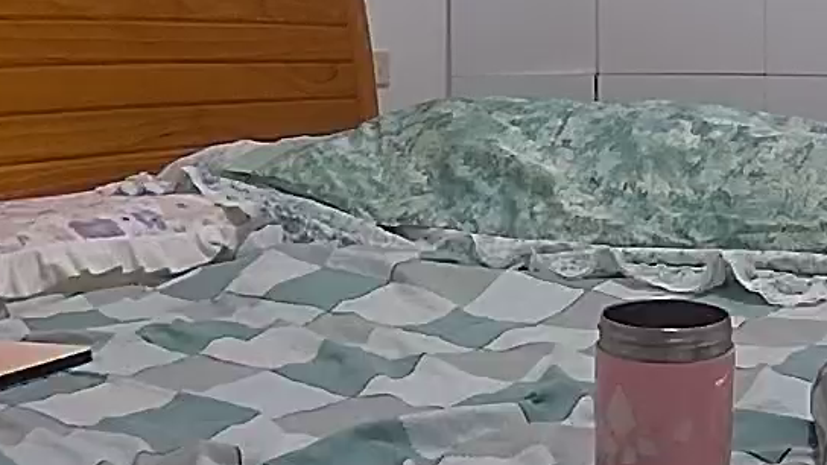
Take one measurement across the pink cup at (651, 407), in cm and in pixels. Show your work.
True size ≈ 7.7 cm
Opposite edges: (595, 407), (731, 407)
Apparent size = 731 - 595 = 136 px
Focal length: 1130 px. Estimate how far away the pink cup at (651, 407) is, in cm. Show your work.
Distance from the camera = focal length × true size / apparent size = 1130 × 7.7 / 136 = 64.0 cm
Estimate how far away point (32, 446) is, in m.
0.707
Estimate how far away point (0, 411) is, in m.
0.785
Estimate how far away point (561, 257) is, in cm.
131.7
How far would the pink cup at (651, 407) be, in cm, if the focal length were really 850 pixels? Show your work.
Distance from the camera = focal length × true size / apparent size = 850 × 7.7 / 136 = 48.1 cm
